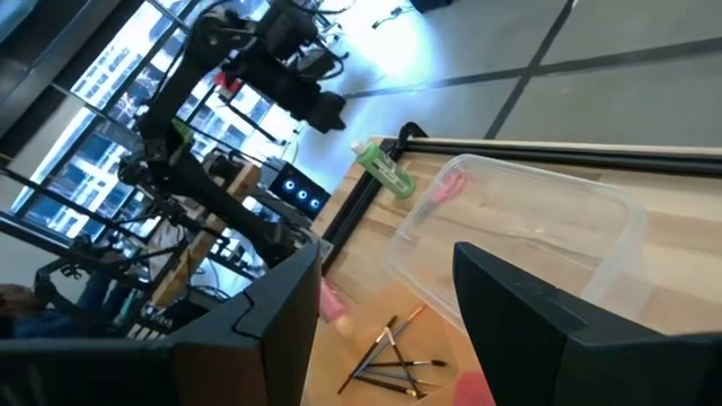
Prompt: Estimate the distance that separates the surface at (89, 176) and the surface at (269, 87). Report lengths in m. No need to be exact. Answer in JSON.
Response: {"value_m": 4.43}

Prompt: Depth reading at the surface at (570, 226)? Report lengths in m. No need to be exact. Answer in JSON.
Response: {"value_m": 0.50}

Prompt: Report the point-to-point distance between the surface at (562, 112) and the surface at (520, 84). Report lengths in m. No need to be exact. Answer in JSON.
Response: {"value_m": 0.41}

